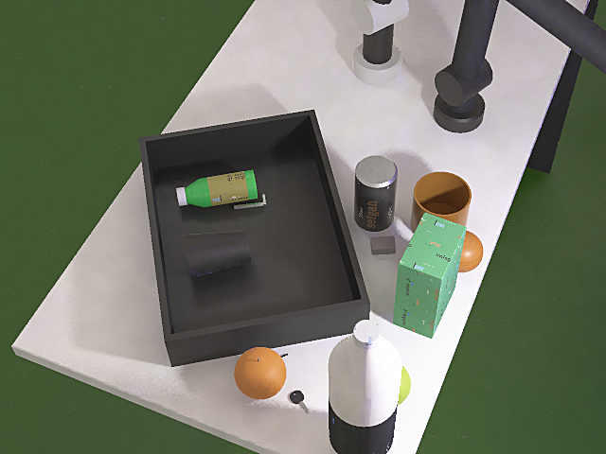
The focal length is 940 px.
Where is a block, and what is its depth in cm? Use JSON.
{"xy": [383, 245], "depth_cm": 149.7}
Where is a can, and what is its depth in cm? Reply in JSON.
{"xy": [375, 193], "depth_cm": 144.7}
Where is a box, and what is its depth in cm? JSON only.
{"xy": [428, 274], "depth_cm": 128.5}
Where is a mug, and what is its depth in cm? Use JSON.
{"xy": [441, 198], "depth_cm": 154.9}
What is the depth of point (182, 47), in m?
2.844
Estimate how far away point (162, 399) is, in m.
1.360
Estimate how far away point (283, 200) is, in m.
1.573
